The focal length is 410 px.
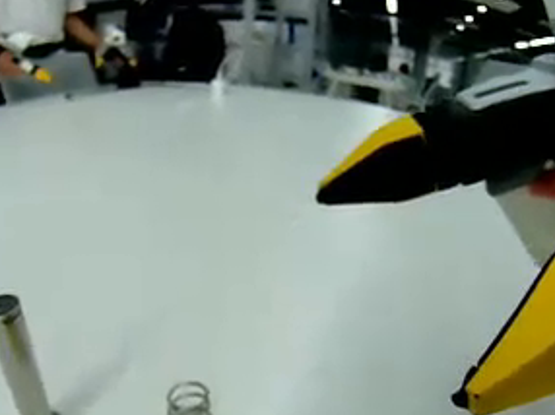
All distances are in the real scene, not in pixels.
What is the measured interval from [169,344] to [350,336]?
3.49 inches

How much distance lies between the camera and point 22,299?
0.19 m

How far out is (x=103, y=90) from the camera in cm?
122.8

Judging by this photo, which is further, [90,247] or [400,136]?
[90,247]

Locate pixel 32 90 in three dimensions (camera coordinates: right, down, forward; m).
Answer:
(-0.743, -0.415, 1.109)

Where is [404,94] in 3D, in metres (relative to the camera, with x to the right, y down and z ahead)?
(1.716, -1.541, 5.167)

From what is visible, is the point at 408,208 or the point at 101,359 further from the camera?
the point at 408,208

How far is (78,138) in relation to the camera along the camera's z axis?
0.54m

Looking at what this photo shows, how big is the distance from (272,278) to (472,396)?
0.576ft

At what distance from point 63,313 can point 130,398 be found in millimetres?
71

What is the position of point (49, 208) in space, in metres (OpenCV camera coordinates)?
(-0.185, -0.005, 0.302)

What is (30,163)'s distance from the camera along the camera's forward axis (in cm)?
41.8

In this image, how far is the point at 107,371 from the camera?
15.0cm

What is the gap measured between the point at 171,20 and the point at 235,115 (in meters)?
1.71

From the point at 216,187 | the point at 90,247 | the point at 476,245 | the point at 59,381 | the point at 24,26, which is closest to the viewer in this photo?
the point at 59,381

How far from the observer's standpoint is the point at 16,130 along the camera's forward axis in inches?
24.30

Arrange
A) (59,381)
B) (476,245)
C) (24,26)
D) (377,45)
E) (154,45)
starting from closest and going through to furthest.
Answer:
(59,381) < (476,245) < (24,26) < (154,45) < (377,45)

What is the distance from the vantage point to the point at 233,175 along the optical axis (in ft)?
1.36

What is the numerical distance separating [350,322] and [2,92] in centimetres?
130.5

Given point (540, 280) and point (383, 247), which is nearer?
point (540, 280)

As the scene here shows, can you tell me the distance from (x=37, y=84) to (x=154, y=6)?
111.5 cm

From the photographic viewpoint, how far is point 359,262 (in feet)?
0.89

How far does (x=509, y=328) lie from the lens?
0.07 m
